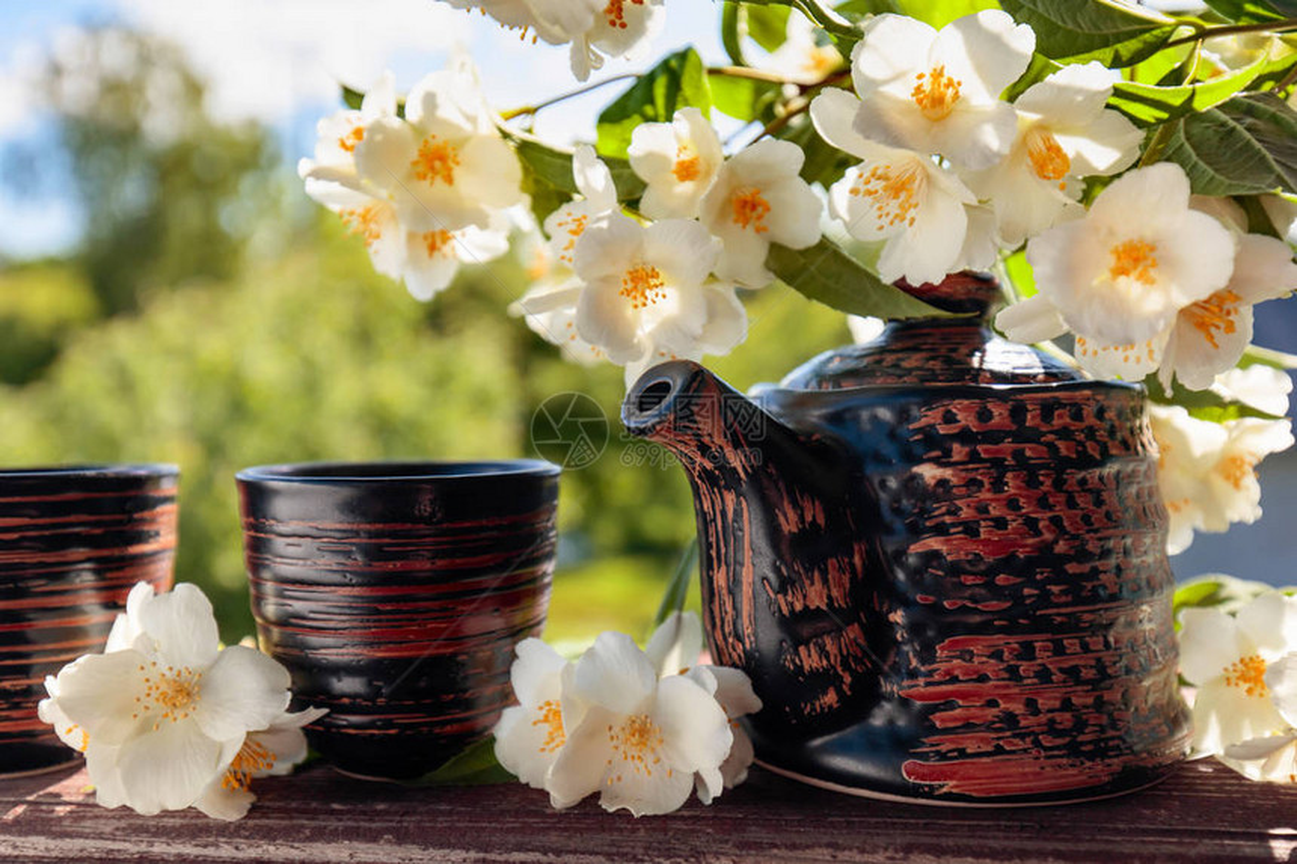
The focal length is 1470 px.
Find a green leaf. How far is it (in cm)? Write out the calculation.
Pixel: (843, 282)
Edges: (769, 255), (947, 317)
Size in the image = sqrt((947 - 769)^2 + (317 - 255)^2) = 188 px
Physical size ≈ 4.2 cm
Distance from the camera = focal length * physical size / size in the image = 1470 * 4.2 / 188 = 32.8 cm
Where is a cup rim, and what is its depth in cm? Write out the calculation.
Pixel: (397, 471)
Edges: (237, 474), (560, 468)
Size in the image = sqrt((560 - 237)^2 + (474 - 468)^2) = 323 px
Physical size ≈ 8.1 cm
Distance from the camera = focal length * physical size / size in the image = 1470 * 8.1 / 323 = 36.9 cm
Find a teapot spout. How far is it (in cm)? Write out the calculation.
Pixel: (772, 545)
Edges: (685, 361), (848, 713)
Size in the image = sqrt((848 - 685)^2 + (713 - 361)^2) = 388 px
Physical size ≈ 8.2 cm
Distance from the camera = focal length * physical size / size in the image = 1470 * 8.2 / 388 = 31.1 cm
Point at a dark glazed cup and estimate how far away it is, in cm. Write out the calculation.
Pixel: (398, 596)
Edges: (365, 774), (426, 463)
Size in the image = sqrt((426 - 365)^2 + (774 - 463)^2) = 317 px
Physical size ≈ 6.9 cm
Distance from the camera = focal length * physical size / size in the image = 1470 * 6.9 / 317 = 32.0 cm
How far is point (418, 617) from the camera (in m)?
0.316
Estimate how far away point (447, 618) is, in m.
0.319
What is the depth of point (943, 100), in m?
0.289
